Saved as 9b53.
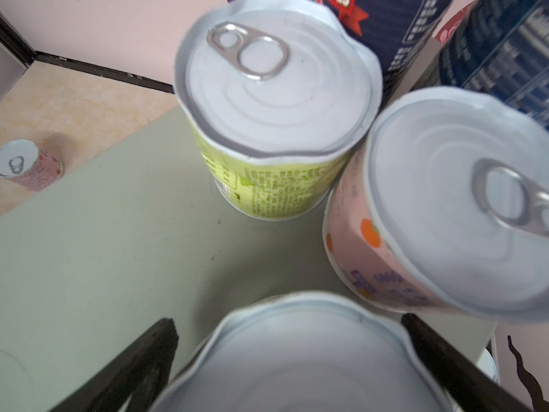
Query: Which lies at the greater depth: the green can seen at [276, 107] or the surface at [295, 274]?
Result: The surface at [295, 274] is further.
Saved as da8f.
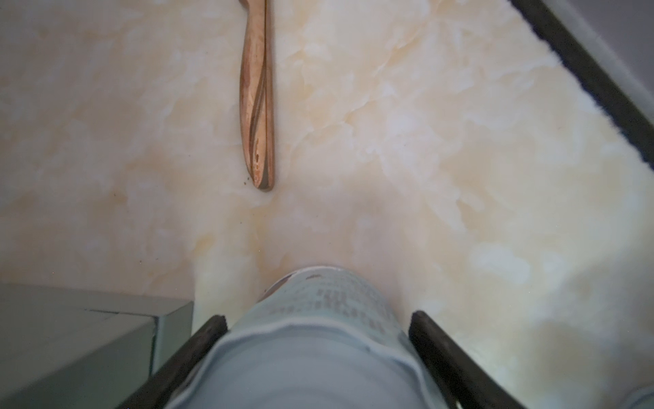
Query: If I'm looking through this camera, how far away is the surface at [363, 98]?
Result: That's 12.0cm.
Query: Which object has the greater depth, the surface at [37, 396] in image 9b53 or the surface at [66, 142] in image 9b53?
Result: I'd go with the surface at [66, 142] in image 9b53.
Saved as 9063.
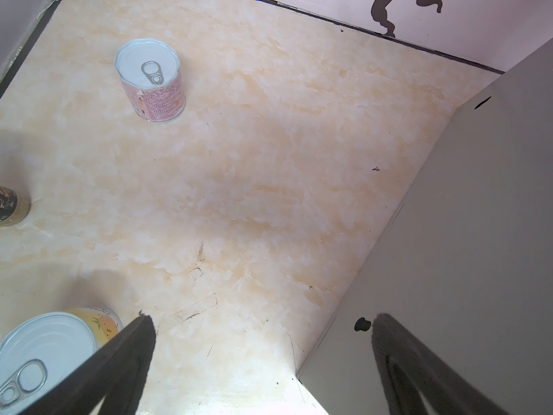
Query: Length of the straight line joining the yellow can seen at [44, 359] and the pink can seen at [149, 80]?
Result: They're about 26.9cm apart.
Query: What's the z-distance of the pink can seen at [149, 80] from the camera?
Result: 26.1cm or so.
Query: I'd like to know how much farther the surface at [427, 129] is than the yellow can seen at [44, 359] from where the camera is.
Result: Close to 25.8cm.
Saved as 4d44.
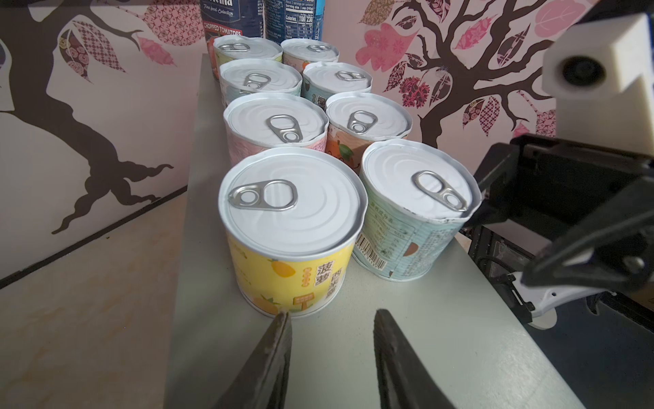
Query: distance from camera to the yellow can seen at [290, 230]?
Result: 10.2cm or so.
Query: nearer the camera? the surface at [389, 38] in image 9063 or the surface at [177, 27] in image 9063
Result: It's the surface at [177, 27] in image 9063.
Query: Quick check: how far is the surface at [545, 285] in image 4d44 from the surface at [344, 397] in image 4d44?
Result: Somewhere around 12.7cm.
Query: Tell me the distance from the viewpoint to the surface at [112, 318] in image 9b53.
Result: 11.2cm from the camera.
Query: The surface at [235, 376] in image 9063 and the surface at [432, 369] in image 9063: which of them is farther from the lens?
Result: The surface at [235, 376] in image 9063 is the more distant one.
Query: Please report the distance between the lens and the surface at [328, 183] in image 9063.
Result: 35.1cm.
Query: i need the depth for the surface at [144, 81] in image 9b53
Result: 59.8cm or so.
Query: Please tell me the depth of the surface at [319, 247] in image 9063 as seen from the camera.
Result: 31.9cm or so.
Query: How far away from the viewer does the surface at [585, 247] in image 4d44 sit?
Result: Around 12.4cm.
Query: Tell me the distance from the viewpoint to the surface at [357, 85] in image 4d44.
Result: Depth: 23.4cm.
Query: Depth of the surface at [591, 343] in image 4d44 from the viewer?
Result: Maybe 48.3cm.
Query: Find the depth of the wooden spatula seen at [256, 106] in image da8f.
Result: It's 12.3cm away.
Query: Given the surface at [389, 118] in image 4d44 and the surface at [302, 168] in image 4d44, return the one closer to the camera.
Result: Should be the surface at [302, 168] in image 4d44.
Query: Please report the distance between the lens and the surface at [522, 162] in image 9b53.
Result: It's roughly 7.4cm from the lens.
